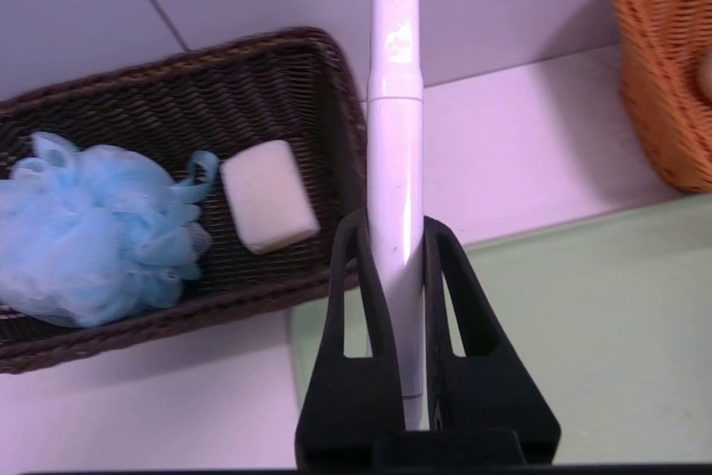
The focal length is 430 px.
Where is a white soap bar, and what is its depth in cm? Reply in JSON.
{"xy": [273, 213], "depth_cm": 33.4}
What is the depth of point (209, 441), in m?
0.33
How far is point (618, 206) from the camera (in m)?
0.35
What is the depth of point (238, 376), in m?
0.34
